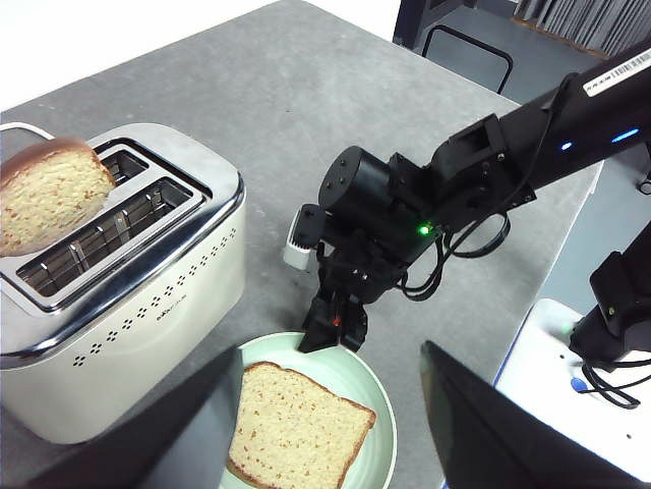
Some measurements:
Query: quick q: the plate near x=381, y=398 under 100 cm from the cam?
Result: yes
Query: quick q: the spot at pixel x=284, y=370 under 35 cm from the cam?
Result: no
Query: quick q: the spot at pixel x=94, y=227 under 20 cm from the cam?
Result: no
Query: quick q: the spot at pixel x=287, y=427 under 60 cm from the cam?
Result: yes
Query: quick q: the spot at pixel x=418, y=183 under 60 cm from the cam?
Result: yes
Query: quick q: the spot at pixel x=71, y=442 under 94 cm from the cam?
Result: yes
